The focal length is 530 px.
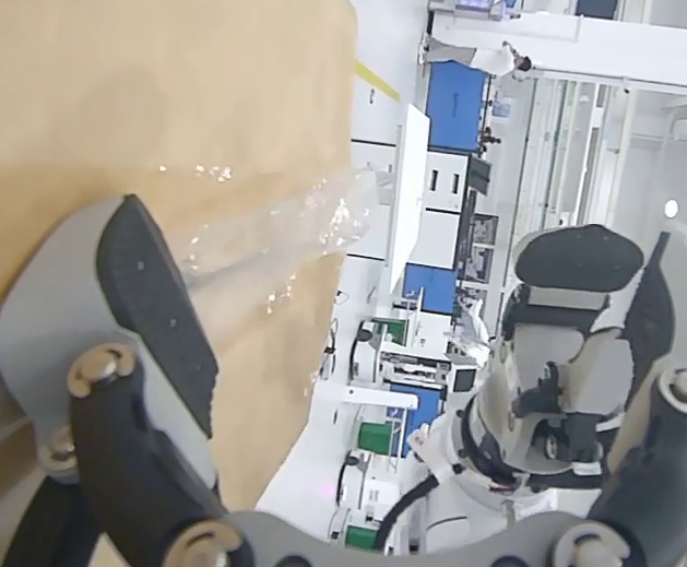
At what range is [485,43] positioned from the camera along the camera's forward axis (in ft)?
17.28

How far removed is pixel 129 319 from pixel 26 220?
0.03 m

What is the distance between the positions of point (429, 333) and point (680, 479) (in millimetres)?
5363

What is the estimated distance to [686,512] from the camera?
0.210 ft

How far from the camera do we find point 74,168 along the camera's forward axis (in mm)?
102

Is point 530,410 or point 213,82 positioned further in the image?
point 530,410

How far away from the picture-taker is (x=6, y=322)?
88mm

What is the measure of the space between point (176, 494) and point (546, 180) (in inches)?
276.05

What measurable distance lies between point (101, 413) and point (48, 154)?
48 mm

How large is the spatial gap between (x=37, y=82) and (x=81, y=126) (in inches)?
0.51

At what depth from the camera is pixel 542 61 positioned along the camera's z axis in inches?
199.99

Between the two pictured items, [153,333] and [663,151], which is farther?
[663,151]

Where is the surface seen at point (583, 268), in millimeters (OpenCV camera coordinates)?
(100, -6, 209)

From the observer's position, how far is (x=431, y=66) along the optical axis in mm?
5954

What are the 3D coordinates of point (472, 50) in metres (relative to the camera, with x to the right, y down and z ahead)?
(1.429, -2.596, 5.466)

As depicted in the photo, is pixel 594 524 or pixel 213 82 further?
pixel 213 82

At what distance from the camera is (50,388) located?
8.8cm

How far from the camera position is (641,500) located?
65 mm

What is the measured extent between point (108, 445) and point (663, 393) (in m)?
0.08

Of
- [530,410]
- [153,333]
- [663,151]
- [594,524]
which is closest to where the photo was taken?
[594,524]

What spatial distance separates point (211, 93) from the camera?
143 mm

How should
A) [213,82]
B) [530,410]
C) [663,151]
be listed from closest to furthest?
[213,82] < [530,410] < [663,151]

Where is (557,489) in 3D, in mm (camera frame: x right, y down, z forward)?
(132, 128, 324)
